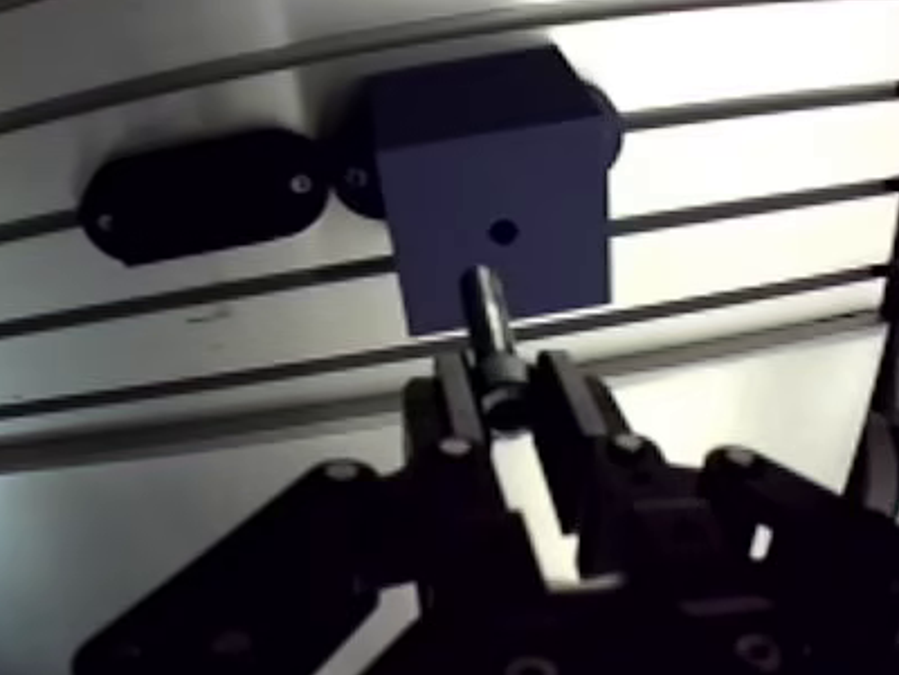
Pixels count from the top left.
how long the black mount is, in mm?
104 mm
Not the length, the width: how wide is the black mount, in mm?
45 mm
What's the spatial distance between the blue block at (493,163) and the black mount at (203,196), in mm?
122 mm
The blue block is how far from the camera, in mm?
269 mm
